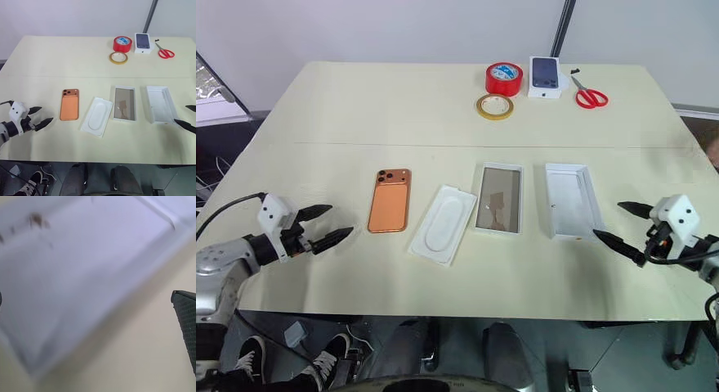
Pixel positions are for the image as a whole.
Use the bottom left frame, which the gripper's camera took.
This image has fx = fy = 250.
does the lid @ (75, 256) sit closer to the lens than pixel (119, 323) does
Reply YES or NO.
NO

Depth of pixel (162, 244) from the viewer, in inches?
8.9

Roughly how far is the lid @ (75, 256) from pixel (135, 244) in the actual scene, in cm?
5.7

